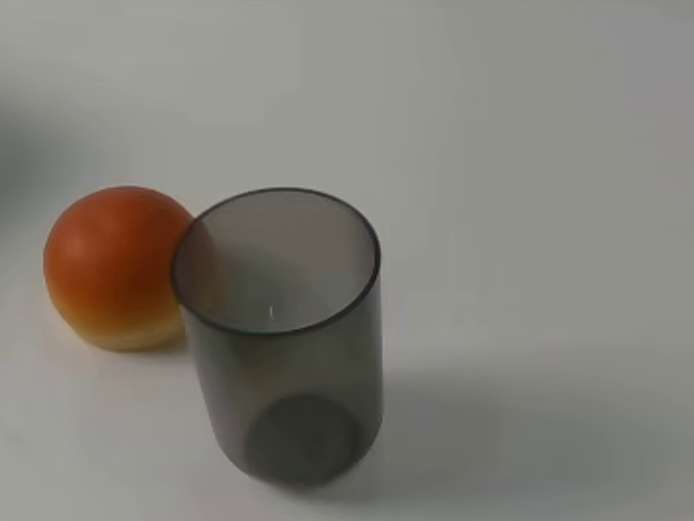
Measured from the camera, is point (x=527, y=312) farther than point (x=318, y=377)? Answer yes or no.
Yes.
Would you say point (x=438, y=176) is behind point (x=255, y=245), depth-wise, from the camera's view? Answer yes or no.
Yes.
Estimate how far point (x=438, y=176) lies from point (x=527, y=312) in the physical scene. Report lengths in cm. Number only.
9.6
